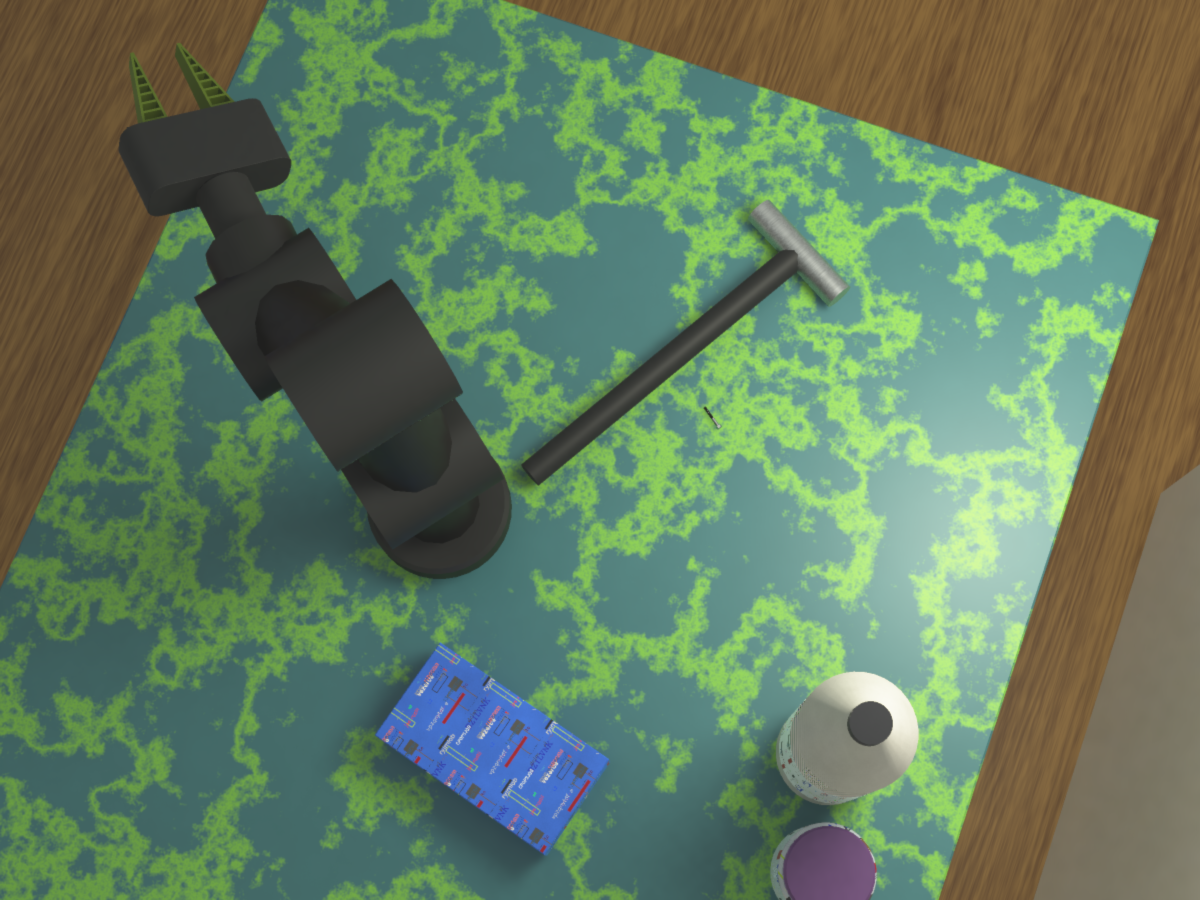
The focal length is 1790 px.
(1) The bottle located at (x=847, y=739) or the hammer located at (x=697, y=336): which one is nearer the camera?
Solution: the bottle
(2) is the spot at (x=1172, y=347) behind the spot at (x=601, y=414) depth-wise
(yes/no)
Solution: yes
(3) Looking at this photo, what's the depth of the spot at (x=1177, y=893) (m)? A rough figure will do.
Solution: 1.7 m
(4) Next, the distance between the hammer located at (x=697, y=336) and the bottle located at (x=847, y=739). I need it in m. A rough figure will do.
Solution: 0.5 m
(5) Please tell me the depth of the spot at (x=765, y=203) as seen from the camera. I need it in m. A rough figure will do.
Solution: 1.6 m
(6) The box located at (x=493, y=748) is how far from the camera (m)? A rough figure will do.
Solution: 1.5 m
(7) If I'm looking through this camera, how far away is the spot at (x=624, y=663) (m)? A rough figure will do.
Solution: 1.6 m
